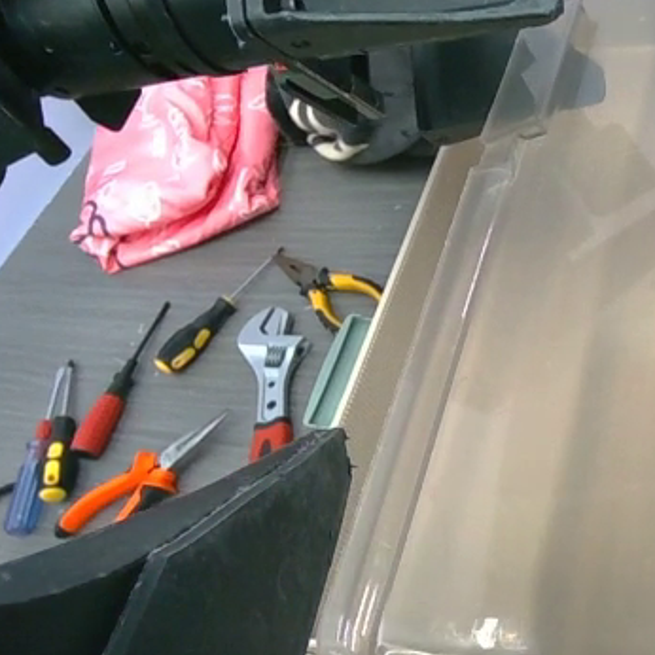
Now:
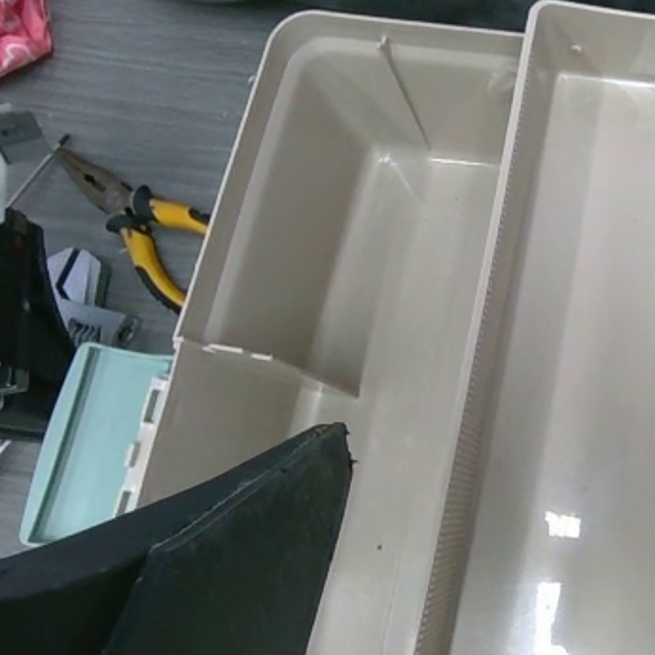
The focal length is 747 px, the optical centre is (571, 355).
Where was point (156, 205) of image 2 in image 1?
[332, 276]
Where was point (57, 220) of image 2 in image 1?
[266, 295]
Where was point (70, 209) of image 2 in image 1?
[276, 288]
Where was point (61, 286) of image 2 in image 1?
[263, 328]
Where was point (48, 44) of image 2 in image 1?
[277, 202]
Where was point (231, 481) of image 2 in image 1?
on the gripper
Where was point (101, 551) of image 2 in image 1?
on the gripper
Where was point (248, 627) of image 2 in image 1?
on the gripper
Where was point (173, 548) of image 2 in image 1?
on the gripper
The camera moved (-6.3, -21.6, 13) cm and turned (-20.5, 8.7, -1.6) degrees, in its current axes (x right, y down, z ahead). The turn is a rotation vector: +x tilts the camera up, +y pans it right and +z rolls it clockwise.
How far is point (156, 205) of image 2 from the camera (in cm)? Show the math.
In image 1: (332, 276)
Lens distortion: small
With the camera's turn undone = (332, 276) rotated by (20.5, -8.7, 1.6) degrees = (168, -45)
Disparity in y = -45 − 205 = -250 px
Pixels from centre = -45 − 355 = -400 px
Depth = (focal length × move down − pixels from centre × move ahead) / disparity = (747 × (-21.6) − (-400) × 13) / (-250) = (-16135.2 − (-5200)) / (-250) = -10935.2 / (-250) = 43.7 cm
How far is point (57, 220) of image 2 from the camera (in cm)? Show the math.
In image 1: (266, 295)
Lens distortion: too large to triangulate
Depth by eye ≈ 45.1 cm
